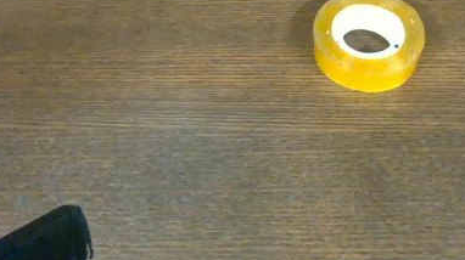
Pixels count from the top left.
1. What depth does the camera see the yellow tape roll near (x=371, y=11) at?
Somewhere near 21.1 cm.
2. What left/right and up/down correction puts the yellow tape roll near (x=371, y=11) dead ahead of the jaws?
Roughly 4.5 cm to the right and 1.4 cm up.
